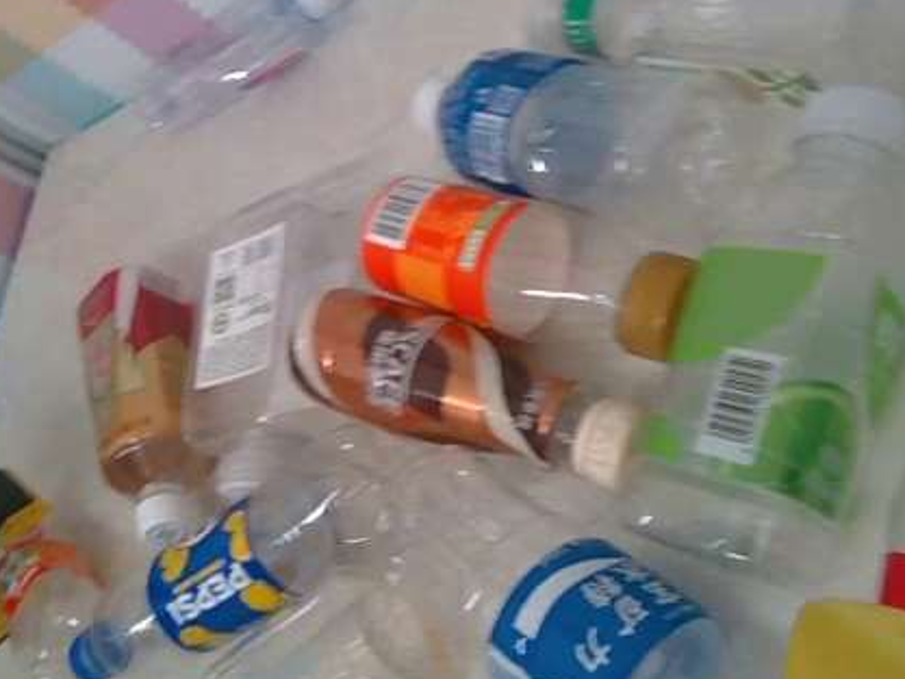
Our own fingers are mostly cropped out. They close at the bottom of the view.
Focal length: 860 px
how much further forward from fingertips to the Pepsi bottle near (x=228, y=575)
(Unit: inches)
8.9 inches
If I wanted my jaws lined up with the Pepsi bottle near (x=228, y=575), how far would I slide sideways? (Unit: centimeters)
left: 5.4 centimeters
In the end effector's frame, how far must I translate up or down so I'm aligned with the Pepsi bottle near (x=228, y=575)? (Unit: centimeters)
down: 19.7 centimeters
